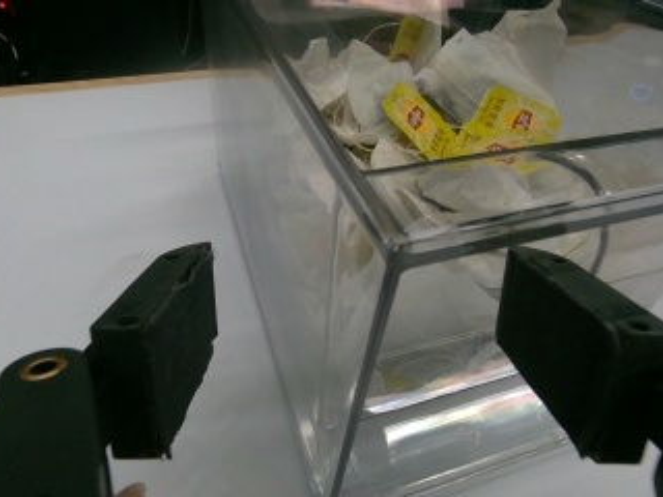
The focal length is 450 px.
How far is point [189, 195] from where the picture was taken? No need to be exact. 23 centimetres.
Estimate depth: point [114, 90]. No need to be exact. 31 centimetres.
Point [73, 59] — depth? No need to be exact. 153 centimetres.
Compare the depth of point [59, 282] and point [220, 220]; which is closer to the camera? Point [59, 282].
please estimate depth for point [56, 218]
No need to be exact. 21 centimetres.
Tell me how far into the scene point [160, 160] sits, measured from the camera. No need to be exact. 25 centimetres.
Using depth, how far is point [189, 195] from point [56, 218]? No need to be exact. 6 centimetres.
